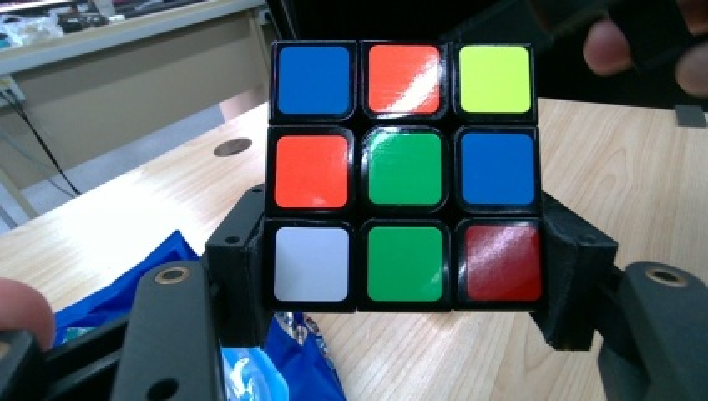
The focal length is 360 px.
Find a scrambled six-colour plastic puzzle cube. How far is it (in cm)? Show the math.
Location: (401, 231)
Opposite edges: (268, 177), (538, 177)
Span in the image = 538 − 268 = 270 px
Physical span ≈ 6.1 cm
Depth = focal length × physical span ÷ span in the image = 360 × 6.1 ÷ 270 = 8.1 cm
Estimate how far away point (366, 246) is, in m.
0.080
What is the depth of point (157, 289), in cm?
6.6
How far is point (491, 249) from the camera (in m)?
0.079
